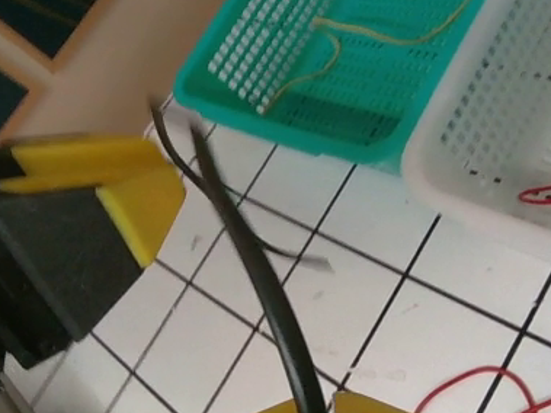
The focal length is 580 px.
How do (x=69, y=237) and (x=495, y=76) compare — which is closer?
(x=69, y=237)

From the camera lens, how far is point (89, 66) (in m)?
0.72

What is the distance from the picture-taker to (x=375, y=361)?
43.1 cm

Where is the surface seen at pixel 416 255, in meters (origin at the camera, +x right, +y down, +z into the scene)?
(0.113, 0.039, 0.452)

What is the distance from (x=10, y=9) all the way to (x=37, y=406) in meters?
0.43

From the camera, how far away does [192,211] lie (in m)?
0.61

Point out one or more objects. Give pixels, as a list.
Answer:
- black cable (259, 285)

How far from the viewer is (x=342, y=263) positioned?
1.596 ft

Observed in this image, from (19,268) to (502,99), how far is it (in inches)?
13.40

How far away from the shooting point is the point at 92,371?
58.8cm

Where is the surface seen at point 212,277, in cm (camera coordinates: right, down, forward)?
(-5.9, 6.8, 55.7)

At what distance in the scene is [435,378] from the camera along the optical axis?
0.40m

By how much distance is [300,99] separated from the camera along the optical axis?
1.948ft

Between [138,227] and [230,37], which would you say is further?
[230,37]

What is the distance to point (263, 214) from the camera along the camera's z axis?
0.56 m

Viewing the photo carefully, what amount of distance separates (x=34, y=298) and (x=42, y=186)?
3.9 cm

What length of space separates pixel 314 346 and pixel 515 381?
15.9 centimetres
